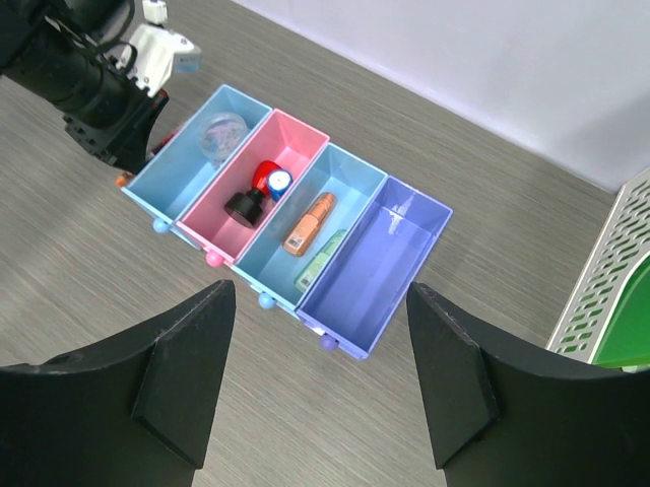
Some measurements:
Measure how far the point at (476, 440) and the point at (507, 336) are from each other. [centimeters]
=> Approximately 2.5 centimeters.
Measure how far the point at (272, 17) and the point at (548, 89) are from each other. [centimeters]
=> Approximately 39.2 centimeters.
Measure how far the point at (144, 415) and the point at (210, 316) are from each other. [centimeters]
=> Approximately 4.3 centimeters.
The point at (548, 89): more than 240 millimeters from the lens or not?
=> Yes.
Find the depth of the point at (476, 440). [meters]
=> Approximately 0.081 meters.
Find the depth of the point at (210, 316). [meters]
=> Approximately 0.118 meters.
